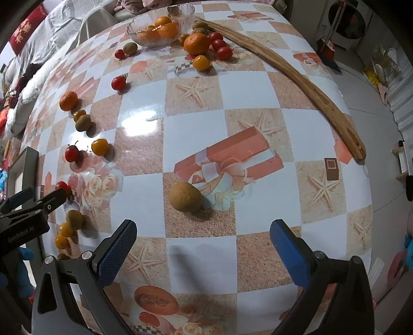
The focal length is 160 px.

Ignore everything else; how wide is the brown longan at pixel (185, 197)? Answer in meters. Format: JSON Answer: {"answer_m": 0.030}
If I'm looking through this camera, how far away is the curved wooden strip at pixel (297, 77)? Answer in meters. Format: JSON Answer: {"answer_m": 0.145}
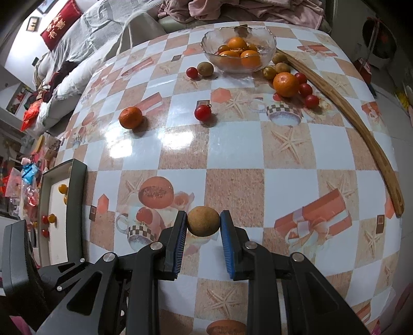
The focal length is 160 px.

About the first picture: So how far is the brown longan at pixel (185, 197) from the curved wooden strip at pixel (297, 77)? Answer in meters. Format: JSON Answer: {"answer_m": 0.194}
